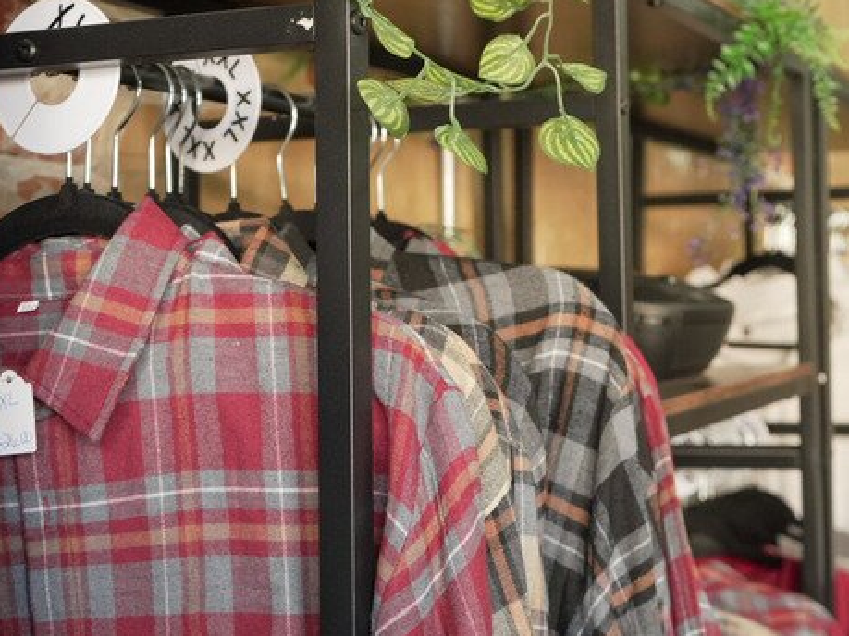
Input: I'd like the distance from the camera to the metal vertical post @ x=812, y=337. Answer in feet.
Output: 7 feet.
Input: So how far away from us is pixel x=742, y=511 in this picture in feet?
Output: 8 feet.
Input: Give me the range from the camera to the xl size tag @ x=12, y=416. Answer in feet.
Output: 5 feet.
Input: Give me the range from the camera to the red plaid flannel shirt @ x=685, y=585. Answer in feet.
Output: 5 feet.
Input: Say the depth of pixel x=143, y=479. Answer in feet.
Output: 5 feet.
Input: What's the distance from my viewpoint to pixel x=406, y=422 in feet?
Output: 5 feet.
